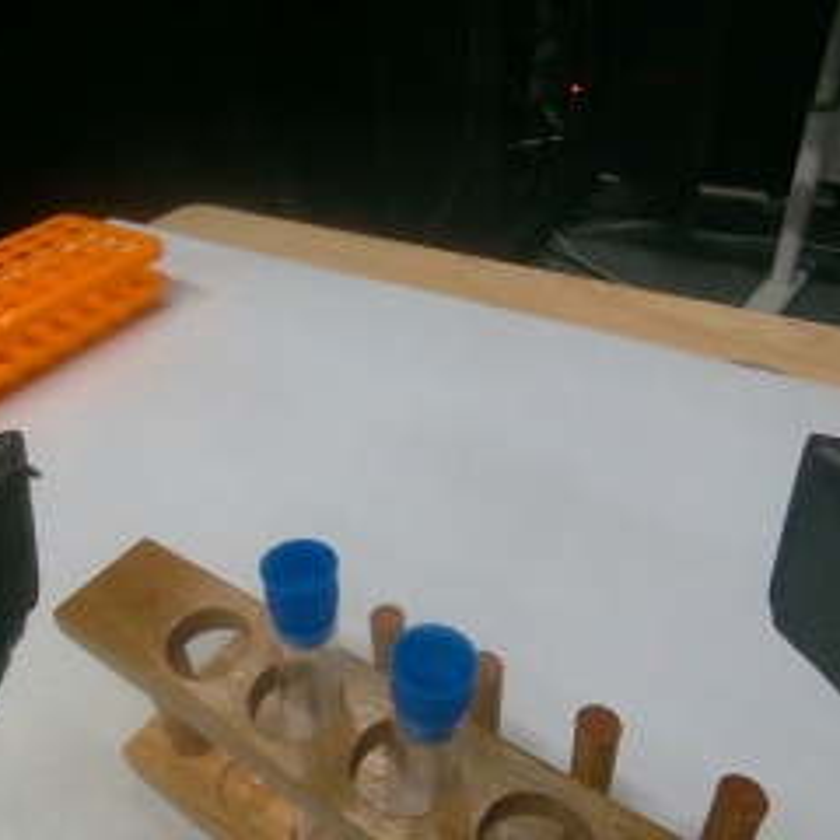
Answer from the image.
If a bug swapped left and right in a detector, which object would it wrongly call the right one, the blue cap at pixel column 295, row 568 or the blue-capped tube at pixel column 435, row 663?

the blue cap

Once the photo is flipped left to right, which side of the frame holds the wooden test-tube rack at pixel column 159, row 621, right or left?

right

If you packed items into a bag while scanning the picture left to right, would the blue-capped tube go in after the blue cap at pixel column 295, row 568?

yes

